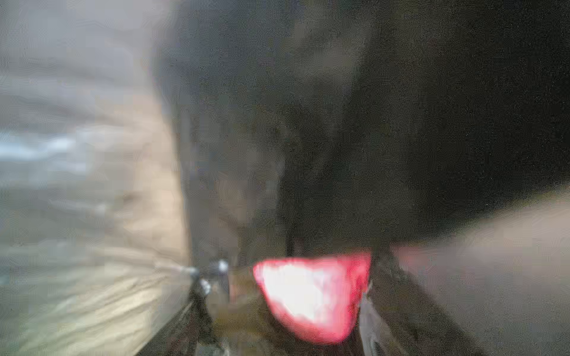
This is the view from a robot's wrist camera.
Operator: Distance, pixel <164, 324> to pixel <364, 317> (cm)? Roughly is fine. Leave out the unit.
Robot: 13
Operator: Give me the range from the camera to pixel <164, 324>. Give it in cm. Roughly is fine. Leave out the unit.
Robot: 14
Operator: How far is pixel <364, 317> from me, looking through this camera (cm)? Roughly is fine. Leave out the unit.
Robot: 9
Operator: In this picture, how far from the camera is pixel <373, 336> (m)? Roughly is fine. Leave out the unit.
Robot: 0.08
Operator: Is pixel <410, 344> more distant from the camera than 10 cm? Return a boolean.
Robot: false
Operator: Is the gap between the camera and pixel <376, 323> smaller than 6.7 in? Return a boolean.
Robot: true
